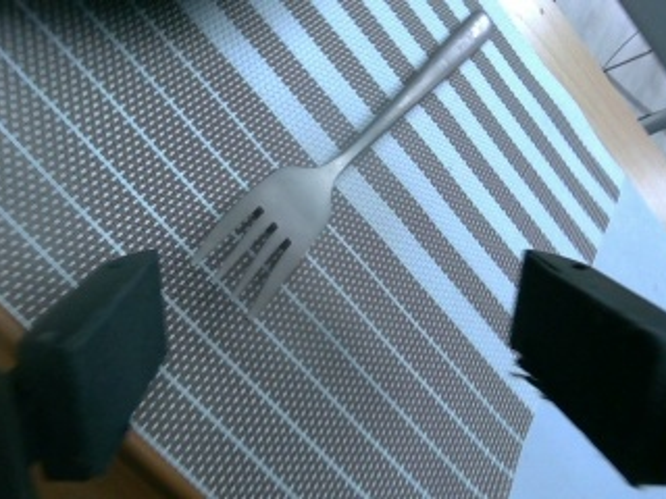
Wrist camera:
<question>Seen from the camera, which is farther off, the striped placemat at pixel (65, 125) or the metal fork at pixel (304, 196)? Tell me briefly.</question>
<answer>The more distant is the metal fork.</answer>
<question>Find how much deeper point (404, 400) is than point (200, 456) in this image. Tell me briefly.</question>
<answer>Point (404, 400) is farther by 36 mm.</answer>
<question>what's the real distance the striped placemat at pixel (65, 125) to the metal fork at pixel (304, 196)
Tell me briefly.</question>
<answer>About 64 mm.</answer>
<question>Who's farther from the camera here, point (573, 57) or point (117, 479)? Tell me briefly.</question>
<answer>It's point (573, 57).</answer>
